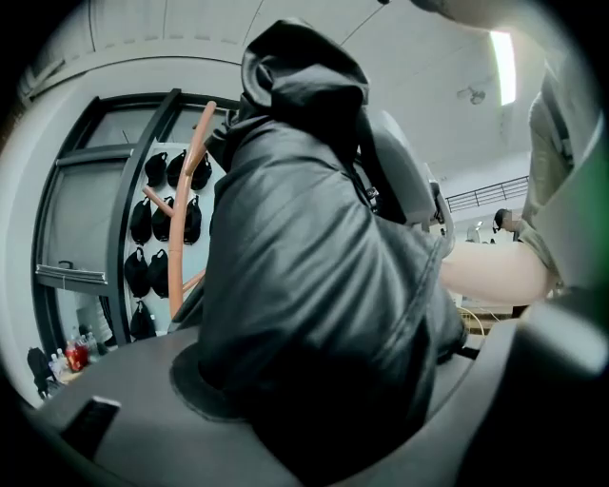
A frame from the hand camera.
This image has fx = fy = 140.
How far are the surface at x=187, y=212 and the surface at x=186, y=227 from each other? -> 94 millimeters.
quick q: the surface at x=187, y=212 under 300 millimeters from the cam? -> No.
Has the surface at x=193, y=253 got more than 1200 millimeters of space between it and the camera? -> No.
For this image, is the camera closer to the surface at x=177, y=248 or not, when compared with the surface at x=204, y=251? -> Yes.
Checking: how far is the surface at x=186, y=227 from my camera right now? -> 667 millimeters.
